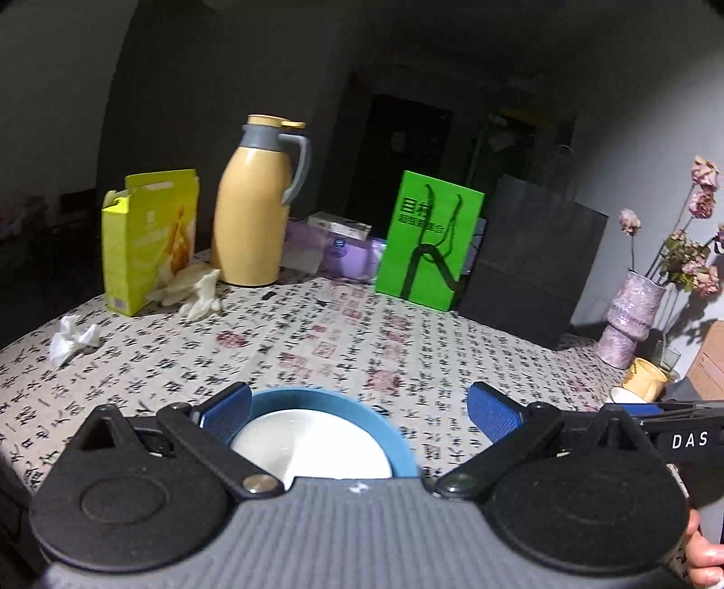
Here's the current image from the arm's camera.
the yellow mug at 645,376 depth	50.5 centimeters
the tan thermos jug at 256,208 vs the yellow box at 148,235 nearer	the yellow box
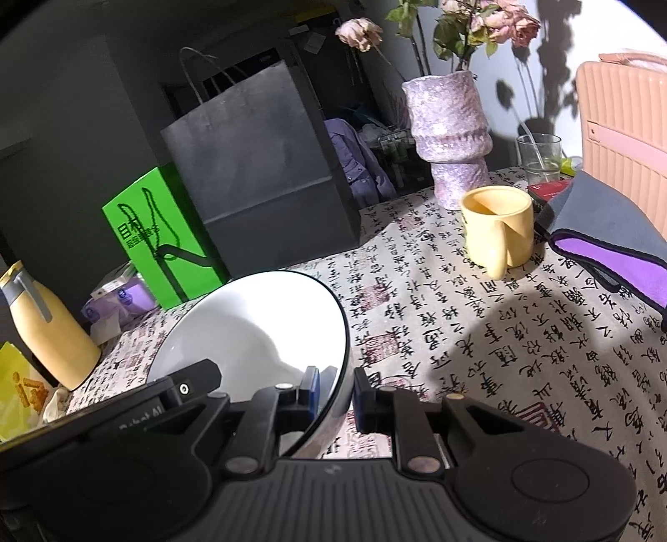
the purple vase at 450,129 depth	41.3 centimeters
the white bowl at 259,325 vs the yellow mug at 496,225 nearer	the white bowl
